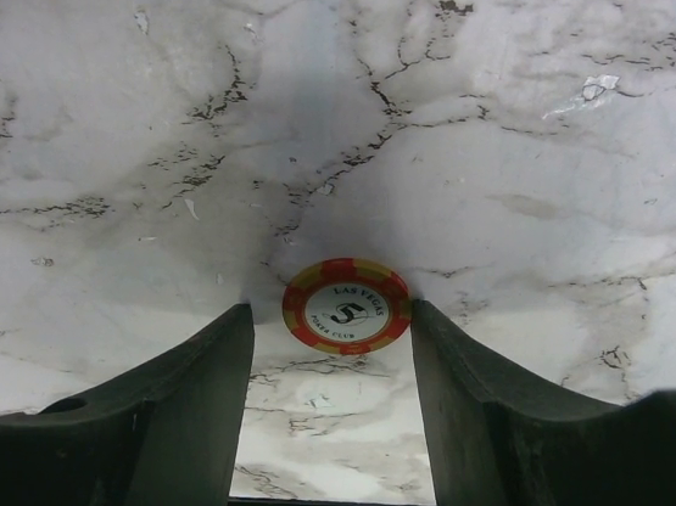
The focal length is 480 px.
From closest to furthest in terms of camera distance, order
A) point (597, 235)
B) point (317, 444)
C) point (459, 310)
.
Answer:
1. point (597, 235)
2. point (459, 310)
3. point (317, 444)

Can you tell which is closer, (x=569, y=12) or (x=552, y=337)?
(x=569, y=12)

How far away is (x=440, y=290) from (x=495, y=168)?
0.140 feet

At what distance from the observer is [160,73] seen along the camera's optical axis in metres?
0.10

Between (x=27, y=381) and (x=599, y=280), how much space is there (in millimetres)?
201

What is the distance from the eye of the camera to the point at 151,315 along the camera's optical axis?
0.15 metres

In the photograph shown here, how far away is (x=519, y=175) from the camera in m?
0.12

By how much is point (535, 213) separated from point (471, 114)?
0.114 ft

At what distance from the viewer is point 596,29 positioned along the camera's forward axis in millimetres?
96

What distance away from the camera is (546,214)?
0.412ft

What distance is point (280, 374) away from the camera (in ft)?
0.56

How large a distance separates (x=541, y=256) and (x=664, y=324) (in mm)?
56

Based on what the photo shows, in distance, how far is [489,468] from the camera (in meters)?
0.07

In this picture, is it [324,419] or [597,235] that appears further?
[324,419]

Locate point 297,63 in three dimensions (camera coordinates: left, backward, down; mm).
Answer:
(9, -102, -41)

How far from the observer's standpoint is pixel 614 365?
16.6cm

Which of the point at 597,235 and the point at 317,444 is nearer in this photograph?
the point at 597,235

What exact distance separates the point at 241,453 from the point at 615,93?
193mm

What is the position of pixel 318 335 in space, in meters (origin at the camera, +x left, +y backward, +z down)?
(0.006, -0.155, 0.027)

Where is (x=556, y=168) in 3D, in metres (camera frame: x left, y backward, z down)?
(-0.054, -0.117, -0.021)

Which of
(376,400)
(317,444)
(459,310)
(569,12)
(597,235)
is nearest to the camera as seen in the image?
(569,12)

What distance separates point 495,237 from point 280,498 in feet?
0.59

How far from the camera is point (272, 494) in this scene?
0.23 m
